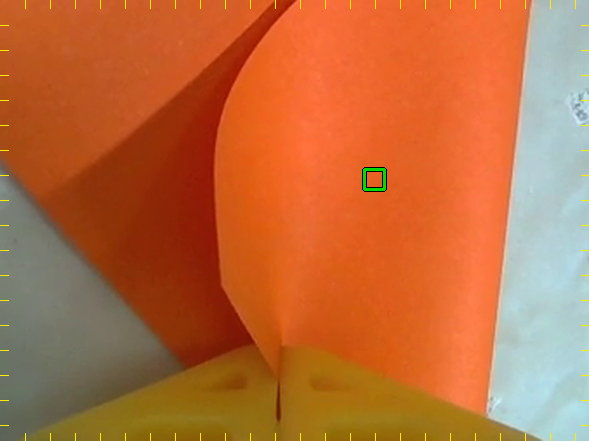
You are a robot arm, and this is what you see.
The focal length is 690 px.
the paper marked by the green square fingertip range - 3.1 centimeters
